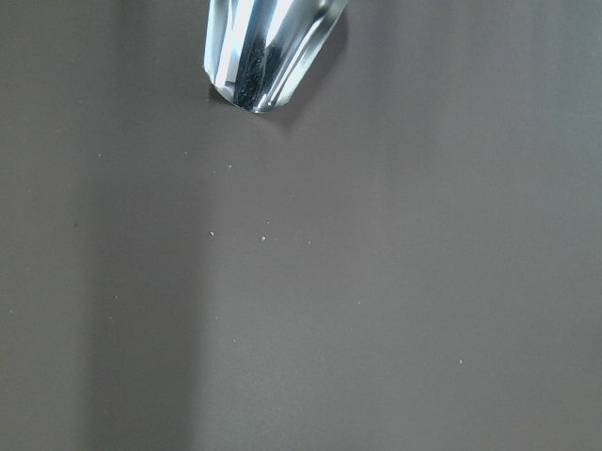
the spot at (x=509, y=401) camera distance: 0.36m
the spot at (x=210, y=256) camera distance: 0.35m
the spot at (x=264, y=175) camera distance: 0.35m
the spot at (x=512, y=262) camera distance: 0.36m
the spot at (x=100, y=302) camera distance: 0.34m
